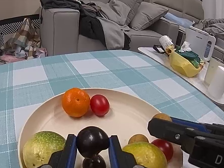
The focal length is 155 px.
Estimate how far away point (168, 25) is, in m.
1.54
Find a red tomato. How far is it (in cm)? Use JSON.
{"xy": [100, 105], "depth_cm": 25.3}
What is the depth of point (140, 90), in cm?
35.6
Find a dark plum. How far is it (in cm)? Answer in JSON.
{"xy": [92, 144], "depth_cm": 12.6}
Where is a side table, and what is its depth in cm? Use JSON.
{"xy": [220, 97], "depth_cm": 55.6}
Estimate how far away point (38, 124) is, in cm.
22.6
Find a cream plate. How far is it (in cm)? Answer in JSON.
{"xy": [129, 122], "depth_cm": 25.7}
